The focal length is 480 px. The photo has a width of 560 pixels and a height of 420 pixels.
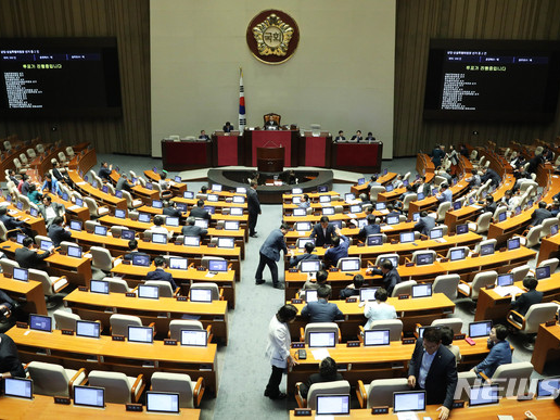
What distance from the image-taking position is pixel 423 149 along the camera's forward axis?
69.6 feet

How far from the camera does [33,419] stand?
4.76m

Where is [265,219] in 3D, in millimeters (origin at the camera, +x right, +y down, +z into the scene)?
(-416, 276, 13564)

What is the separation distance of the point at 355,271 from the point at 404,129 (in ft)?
45.4

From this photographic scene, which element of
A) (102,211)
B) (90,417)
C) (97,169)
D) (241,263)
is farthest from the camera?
(97,169)

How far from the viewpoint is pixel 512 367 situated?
17.6ft

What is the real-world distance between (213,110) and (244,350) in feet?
47.2

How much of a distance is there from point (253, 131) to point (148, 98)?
537cm

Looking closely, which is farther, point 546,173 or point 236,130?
point 236,130

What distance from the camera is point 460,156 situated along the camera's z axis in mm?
18056

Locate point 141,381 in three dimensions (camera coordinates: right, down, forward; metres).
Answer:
(-1.63, 2.02, 5.65)

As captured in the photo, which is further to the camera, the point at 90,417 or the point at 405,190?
the point at 405,190

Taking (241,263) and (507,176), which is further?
(507,176)

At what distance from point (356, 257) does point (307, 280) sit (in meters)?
1.37

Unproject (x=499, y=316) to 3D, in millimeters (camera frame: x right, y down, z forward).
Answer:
(3502, 1696, 7749)

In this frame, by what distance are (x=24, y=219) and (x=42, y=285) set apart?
10.7 ft

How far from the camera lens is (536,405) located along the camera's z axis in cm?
492

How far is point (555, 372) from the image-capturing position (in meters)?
6.74

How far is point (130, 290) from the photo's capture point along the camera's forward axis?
26.3 feet

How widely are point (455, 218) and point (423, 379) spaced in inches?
290

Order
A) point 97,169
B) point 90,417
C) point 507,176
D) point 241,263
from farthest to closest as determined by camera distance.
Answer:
1. point 97,169
2. point 507,176
3. point 241,263
4. point 90,417

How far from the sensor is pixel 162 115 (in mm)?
20085

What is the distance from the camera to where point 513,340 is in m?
7.62
